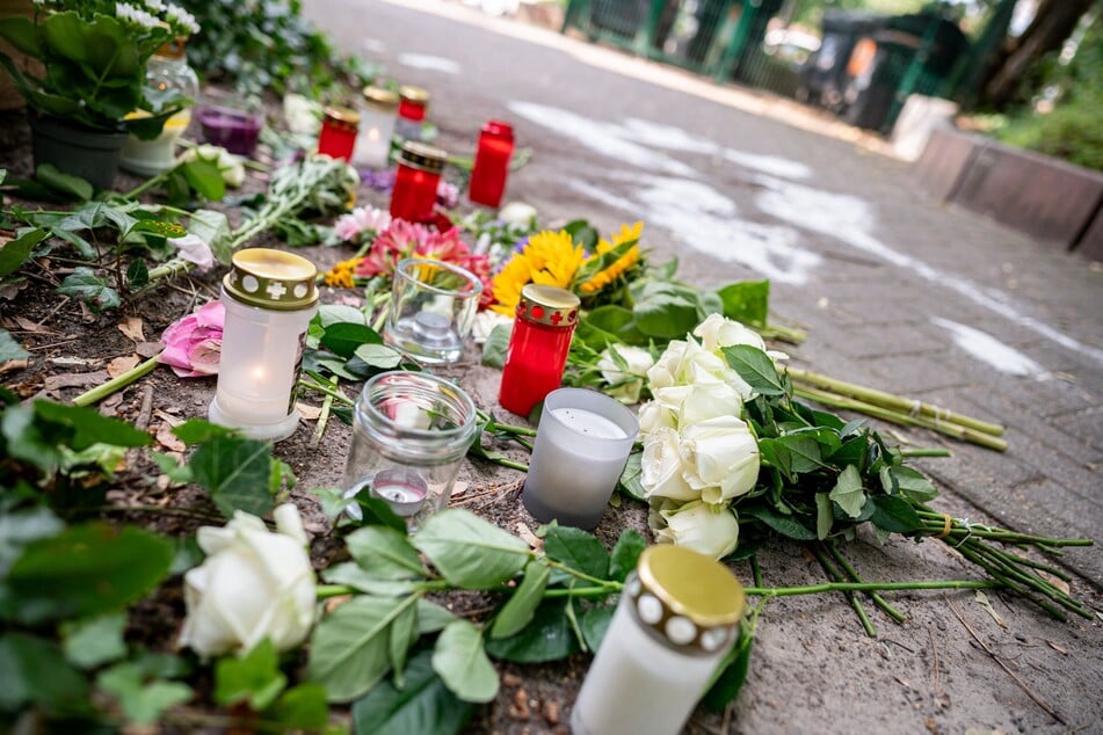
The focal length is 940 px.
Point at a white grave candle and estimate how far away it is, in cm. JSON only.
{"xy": [578, 457], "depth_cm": 63.6}
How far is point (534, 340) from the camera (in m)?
0.755
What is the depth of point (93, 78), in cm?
81.0
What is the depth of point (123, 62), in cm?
80.6
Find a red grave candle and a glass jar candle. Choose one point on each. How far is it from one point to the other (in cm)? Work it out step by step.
Red grave candle: at (537, 347), depth ≈ 75.8 cm
Glass jar candle: at (262, 341), depth ≈ 60.0 cm
Difference across the image ≈ 17.4 cm
Depth difference = 75.8 - 60.0 = 15.8 cm
Distance = sqrt(difference across the image^2 + depth difference^2) = sqrt(17.4^2 + 15.8^2) = 23.5 cm
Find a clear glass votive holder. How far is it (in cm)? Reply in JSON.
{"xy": [408, 443], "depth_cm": 56.7}
